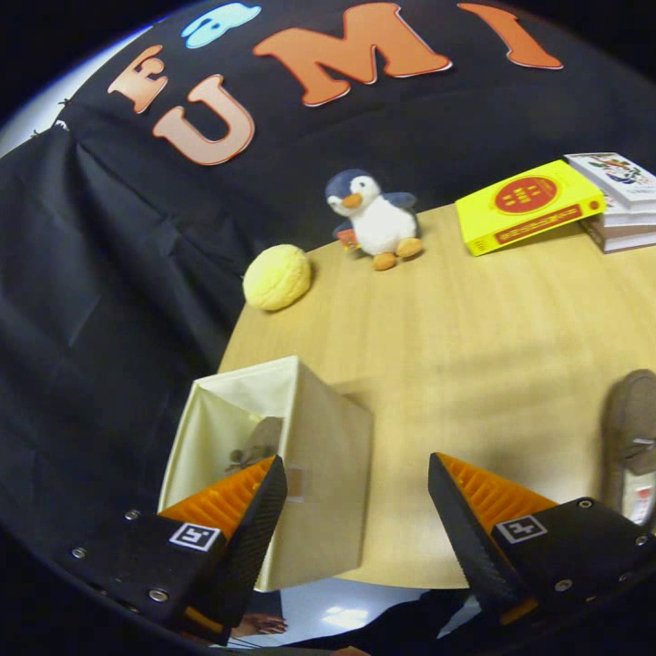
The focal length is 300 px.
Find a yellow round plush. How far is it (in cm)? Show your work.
Location: (275, 277)
Edges: (242, 286), (313, 270)
Apparent size = √((313 - 242)² + (286 - 270)²) = 73 px
Physical size ≈ 15.3 cm
Distance from the camera = focal length × physical size / apparent size = 300 × 15.3 / 73 = 62.9 cm
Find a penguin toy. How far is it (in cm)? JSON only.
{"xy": [374, 219], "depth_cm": 49.8}
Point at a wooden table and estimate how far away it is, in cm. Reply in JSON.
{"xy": [507, 337], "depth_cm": 34.9}
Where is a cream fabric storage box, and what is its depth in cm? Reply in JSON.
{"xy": [313, 456], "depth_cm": 24.0}
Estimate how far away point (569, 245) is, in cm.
36.3
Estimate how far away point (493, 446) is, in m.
0.28
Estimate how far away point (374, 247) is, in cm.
53.2
